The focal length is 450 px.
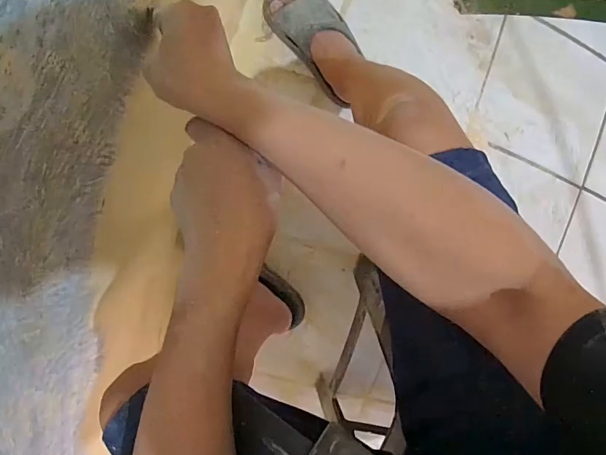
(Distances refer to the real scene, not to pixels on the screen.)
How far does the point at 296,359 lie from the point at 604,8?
2.763 ft

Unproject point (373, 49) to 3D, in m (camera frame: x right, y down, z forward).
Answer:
(0.127, -0.345, 0.806)

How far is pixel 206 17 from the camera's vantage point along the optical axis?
32.9cm

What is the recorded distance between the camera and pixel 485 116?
32.44 inches

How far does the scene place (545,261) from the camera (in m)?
0.239

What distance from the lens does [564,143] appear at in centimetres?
83.1

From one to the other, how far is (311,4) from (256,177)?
54.0 cm

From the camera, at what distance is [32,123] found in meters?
0.267

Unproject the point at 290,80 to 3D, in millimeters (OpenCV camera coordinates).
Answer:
(-26, -278, 814)

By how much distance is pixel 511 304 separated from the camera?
24.1 centimetres

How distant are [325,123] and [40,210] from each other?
228 mm

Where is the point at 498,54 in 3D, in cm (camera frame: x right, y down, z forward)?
(38.0, -36.5, 79.8)

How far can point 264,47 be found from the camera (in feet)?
2.666

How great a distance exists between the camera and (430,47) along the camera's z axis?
80.0 cm

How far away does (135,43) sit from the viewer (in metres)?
0.390

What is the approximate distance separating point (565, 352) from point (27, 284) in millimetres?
379
